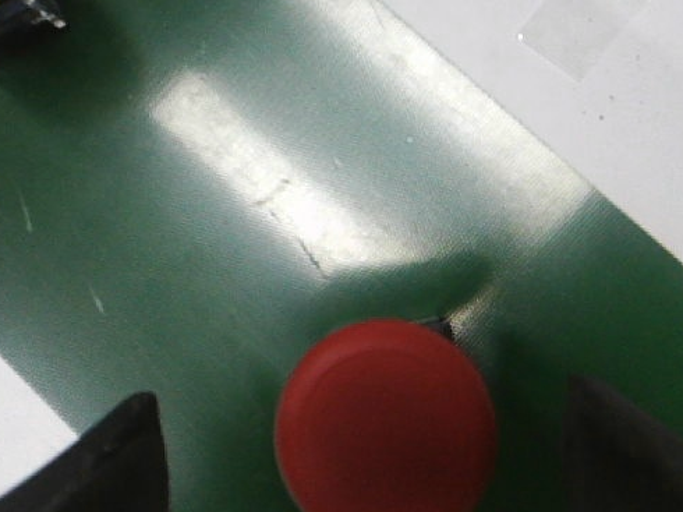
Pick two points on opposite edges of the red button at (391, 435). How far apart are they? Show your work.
Actual size ≈ 3.8 cm
Edges: (275, 435), (495, 435)
Size in pixels = 495 − 275 = 220 px
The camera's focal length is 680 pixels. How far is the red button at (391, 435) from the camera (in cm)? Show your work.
Depth = focal length × actual size / size in pixels = 680 × 3.8 / 220 = 11.7 cm
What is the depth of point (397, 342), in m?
0.118
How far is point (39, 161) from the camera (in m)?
0.186
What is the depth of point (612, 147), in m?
0.258
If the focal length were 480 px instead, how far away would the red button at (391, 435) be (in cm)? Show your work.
Depth = focal length × actual size / size in pixels = 480 × 3.8 / 220 = 8.3 cm
